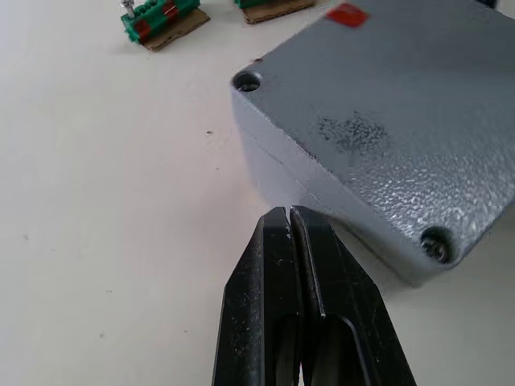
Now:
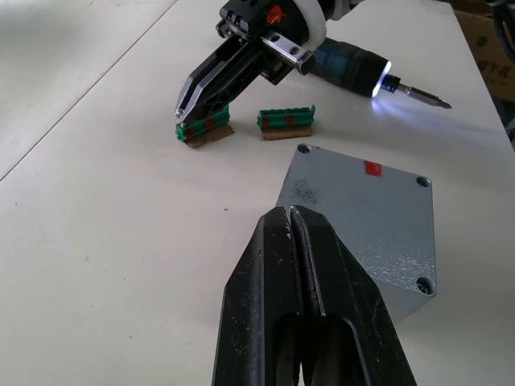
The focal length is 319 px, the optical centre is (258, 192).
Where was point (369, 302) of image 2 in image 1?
on the gripper
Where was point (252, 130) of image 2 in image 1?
[232, 12]
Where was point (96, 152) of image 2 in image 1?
[26, 79]
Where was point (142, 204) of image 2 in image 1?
[97, 137]
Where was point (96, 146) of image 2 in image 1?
[25, 71]
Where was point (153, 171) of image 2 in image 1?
[105, 91]
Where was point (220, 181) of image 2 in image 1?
[198, 88]
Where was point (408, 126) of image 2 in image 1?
out of view
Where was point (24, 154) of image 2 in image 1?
out of view
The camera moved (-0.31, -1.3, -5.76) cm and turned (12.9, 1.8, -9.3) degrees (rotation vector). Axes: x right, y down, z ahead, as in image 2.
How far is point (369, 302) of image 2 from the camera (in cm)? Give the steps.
Same point in image 1: it moves with the camera, so can't triangulate
Depth by eye: about 6.2 cm
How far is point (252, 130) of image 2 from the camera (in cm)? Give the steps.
Same point in image 1: (232, 12)
Lens distortion: small
Corrected for the turn = (232, 12) rotated by (-12.9, -1.8, 9.3) degrees = (246, 94)
Disparity in y = 94 - 130 = -36 px
Pixels from centre = 94 - 192 = -98 px
Depth = (focal length * move down - pixels from centre * move ahead) / disparity = (319 * (-1.3) - (-98) * (-5.76)) / (-36) = (-414.7 - 564.48) / (-36) = -979.18 / (-36) = 27.2 cm
